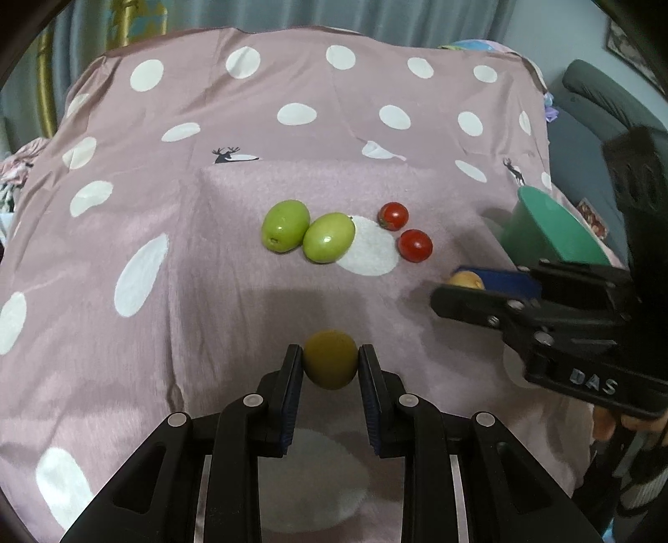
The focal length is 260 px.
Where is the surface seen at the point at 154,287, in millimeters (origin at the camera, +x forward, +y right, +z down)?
(134, -111, 2)

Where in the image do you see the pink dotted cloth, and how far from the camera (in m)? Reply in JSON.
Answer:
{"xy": [209, 293], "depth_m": 0.156}

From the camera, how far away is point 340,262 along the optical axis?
0.209m

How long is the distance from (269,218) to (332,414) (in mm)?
143

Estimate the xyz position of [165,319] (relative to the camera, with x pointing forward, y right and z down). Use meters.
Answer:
(0.123, -0.094, 0.019)

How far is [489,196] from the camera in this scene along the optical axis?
0.347m

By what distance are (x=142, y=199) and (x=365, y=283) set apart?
0.245 metres

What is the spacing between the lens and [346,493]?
0.107 metres

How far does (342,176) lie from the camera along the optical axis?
250 mm

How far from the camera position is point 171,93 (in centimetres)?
30.0

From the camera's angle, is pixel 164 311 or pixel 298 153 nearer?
pixel 164 311

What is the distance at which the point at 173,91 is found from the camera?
30.0 centimetres

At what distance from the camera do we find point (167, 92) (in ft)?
0.969

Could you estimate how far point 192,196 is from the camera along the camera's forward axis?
0.613 ft

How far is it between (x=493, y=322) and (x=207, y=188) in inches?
9.41

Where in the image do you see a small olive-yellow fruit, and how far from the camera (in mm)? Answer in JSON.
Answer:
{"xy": [331, 364], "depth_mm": 108}

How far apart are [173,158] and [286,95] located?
247mm

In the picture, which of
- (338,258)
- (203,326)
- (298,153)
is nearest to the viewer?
(203,326)

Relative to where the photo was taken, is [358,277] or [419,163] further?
[419,163]
